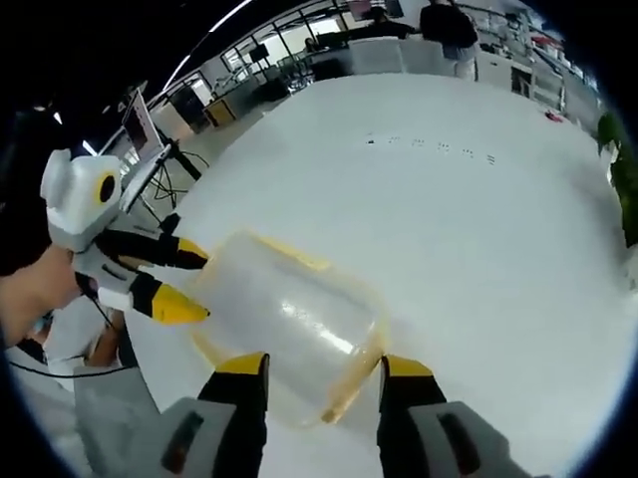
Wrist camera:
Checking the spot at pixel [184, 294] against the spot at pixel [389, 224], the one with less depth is the spot at pixel [389, 224].
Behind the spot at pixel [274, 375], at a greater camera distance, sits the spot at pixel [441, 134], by 100 mm.
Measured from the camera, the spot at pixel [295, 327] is 188 mm away.
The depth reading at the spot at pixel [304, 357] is 173 mm.
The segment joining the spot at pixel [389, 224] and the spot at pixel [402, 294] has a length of 85 mm.
